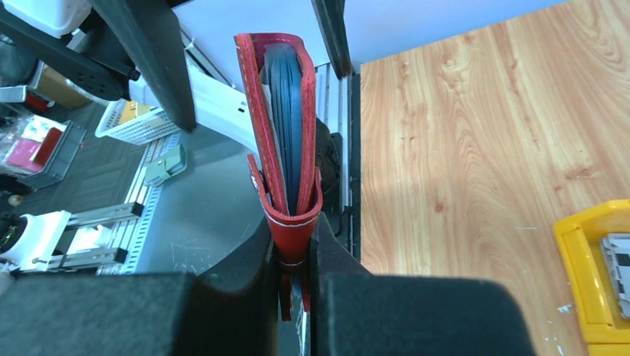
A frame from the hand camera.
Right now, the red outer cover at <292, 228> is 5.2 centimetres from the gripper tips.
